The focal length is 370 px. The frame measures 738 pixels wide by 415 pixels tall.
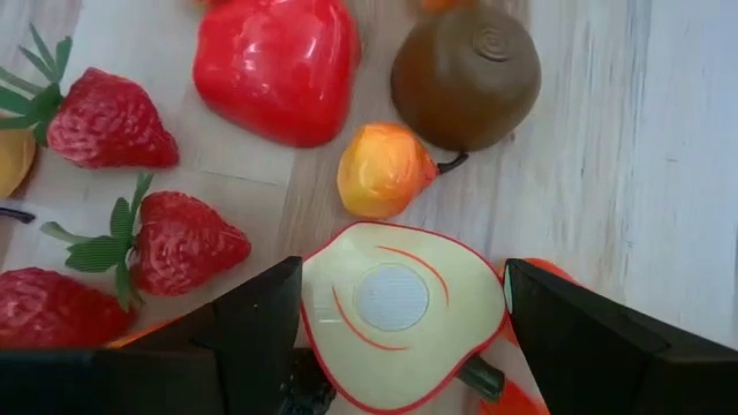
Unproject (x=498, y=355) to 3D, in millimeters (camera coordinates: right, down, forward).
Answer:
(47, 54, 135)

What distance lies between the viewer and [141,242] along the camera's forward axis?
10.4 cm

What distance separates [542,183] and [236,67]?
0.117m

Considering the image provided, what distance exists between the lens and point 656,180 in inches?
5.79

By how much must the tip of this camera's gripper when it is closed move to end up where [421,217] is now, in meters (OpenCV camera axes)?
(0.009, -0.015, 0.029)

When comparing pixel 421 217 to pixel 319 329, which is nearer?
pixel 319 329

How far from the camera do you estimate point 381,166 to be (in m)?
0.112

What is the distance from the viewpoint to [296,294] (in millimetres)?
97

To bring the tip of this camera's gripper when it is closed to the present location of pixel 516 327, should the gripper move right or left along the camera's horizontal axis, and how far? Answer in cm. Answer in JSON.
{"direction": "right", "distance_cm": 2.8}

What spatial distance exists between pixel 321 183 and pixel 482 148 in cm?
6.2

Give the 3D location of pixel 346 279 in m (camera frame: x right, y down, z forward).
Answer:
(-0.007, 0.020, 0.107)

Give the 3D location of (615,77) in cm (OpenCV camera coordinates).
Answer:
(10.0, -5.3, 15.1)

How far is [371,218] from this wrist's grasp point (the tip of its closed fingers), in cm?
3.1

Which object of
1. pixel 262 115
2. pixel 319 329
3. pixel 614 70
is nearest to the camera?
pixel 319 329

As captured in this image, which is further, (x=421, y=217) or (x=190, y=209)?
(x=421, y=217)

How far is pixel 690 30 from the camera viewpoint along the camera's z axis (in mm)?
155

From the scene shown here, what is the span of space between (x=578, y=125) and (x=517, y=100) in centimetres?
4.3

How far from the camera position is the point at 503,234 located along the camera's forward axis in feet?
0.459

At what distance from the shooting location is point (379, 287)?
0.345 ft

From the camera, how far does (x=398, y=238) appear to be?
0.114 meters

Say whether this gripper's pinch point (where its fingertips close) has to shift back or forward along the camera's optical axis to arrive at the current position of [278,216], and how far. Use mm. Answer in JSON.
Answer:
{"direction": "forward", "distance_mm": 25}

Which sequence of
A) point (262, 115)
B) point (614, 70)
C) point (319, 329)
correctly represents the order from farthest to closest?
point (614, 70)
point (262, 115)
point (319, 329)

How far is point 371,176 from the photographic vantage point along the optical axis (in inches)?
4.42

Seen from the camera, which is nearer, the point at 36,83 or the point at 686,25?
the point at 36,83

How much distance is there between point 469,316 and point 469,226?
4.5 centimetres

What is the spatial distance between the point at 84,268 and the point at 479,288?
0.104m

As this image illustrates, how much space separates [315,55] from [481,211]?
80 mm
